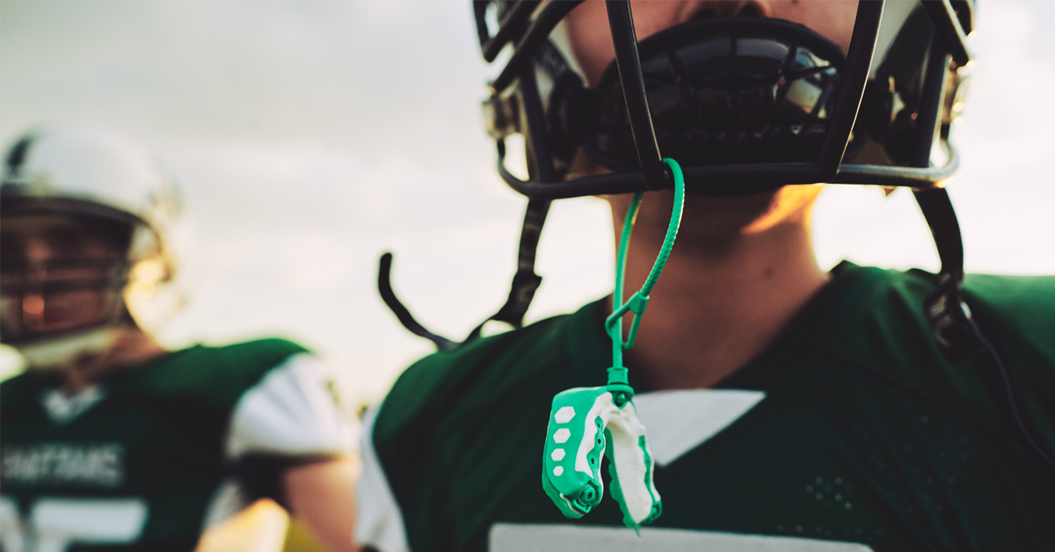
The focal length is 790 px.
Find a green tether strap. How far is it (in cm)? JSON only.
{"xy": [643, 293], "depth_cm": 36.9}
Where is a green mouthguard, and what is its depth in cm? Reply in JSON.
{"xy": [608, 409], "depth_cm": 36.9}
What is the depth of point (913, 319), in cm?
46.7
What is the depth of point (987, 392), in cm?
42.6
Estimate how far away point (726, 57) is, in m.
0.42
